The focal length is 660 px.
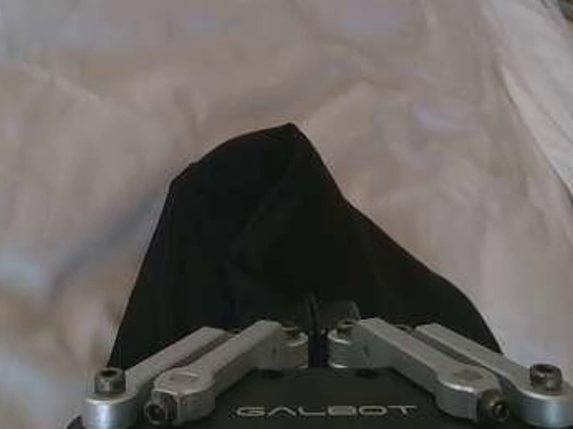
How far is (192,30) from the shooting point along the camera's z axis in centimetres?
36.1

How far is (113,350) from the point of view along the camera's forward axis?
238mm

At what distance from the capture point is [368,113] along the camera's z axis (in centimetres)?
50.5

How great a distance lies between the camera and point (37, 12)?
275mm

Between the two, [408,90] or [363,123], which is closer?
[363,123]

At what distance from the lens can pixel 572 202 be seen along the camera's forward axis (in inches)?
31.99

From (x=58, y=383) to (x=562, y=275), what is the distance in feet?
1.679

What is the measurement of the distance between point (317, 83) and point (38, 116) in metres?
0.239

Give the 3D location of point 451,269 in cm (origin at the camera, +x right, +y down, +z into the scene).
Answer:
(12.0, 3.9, 48.4)

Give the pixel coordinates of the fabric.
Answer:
(269, 237)

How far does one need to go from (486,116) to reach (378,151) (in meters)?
0.308

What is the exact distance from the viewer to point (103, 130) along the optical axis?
0.278m

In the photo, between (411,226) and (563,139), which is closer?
(411,226)

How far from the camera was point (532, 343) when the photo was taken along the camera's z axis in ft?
1.676

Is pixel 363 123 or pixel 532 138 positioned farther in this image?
pixel 532 138

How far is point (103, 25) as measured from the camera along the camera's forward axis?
305 millimetres

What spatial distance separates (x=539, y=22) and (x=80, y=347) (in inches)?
41.05

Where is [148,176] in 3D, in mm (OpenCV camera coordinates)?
(-61, -17, 287)
